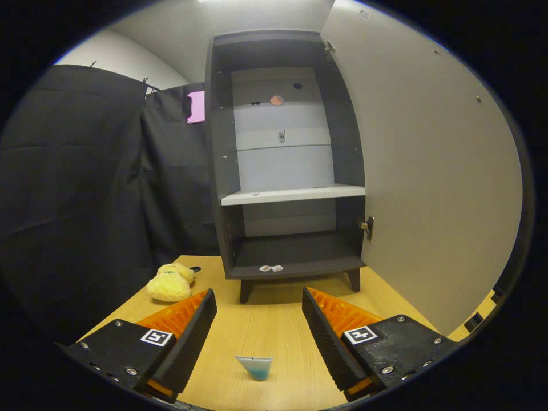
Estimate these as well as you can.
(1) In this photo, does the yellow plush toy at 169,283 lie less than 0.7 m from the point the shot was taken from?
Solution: Yes
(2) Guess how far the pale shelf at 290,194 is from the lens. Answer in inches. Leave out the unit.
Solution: 15.1
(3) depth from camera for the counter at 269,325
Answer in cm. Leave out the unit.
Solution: 33.0
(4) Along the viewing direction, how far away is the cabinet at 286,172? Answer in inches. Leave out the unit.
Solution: 25.5
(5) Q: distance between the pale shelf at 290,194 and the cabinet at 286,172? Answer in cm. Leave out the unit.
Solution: 28.6
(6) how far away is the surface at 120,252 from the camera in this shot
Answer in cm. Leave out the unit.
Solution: 63.8
